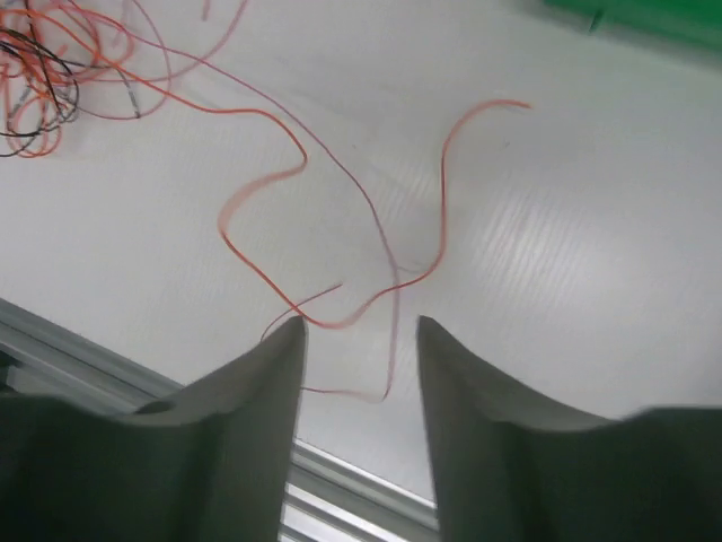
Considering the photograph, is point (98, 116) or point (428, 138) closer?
point (428, 138)

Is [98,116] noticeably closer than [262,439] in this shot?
No

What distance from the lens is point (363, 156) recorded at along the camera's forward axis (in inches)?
11.51

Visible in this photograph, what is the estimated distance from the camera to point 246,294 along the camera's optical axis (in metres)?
0.330

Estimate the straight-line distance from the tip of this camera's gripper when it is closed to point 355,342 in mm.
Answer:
173

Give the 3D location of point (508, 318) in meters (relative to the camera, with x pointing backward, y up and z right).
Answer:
(-0.294, -0.028, 0.098)

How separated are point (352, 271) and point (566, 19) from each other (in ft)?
0.659

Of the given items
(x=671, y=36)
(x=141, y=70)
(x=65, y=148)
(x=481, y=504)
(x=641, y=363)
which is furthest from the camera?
(x=65, y=148)

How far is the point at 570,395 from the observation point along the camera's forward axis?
0.295 m

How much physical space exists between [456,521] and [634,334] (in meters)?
0.244

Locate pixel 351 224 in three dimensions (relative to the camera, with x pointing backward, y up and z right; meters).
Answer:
(-0.303, 0.036, -0.008)

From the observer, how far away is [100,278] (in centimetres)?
35.3

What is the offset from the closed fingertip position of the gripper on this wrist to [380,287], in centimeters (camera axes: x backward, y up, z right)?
(-15.8, 1.0, 1.4)

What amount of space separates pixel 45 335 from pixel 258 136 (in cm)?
26.2

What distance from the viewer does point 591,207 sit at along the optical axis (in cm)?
27.1

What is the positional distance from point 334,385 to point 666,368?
8.77 inches

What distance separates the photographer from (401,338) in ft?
1.023

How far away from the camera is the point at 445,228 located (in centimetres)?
29.1

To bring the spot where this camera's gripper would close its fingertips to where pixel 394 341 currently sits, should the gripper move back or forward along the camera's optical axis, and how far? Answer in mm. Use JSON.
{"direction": "forward", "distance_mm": 164}

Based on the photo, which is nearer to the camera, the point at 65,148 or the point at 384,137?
the point at 384,137

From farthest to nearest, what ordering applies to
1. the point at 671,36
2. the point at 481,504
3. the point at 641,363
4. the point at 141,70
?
1. the point at 141,70
2. the point at 641,363
3. the point at 671,36
4. the point at 481,504

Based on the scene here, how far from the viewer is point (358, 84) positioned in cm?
28.4

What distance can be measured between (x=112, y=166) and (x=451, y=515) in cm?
34.3

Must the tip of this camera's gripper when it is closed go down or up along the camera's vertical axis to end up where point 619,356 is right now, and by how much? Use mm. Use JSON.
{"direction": "down", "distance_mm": 34}

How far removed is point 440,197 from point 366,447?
0.638 ft

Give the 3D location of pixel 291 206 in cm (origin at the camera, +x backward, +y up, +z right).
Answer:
(-30.9, 5.0, -5.0)

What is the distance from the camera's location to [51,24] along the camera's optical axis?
1.045 ft
